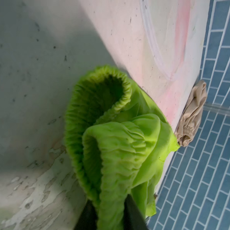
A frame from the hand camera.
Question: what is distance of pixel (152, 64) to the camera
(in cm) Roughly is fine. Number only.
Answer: 21

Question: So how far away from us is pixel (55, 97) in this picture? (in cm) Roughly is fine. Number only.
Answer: 10

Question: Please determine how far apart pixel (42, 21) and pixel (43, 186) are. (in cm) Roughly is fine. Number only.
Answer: 12

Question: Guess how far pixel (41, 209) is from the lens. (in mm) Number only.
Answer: 112

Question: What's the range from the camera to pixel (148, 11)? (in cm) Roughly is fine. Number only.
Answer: 16

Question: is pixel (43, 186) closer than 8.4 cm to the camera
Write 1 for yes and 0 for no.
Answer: 0

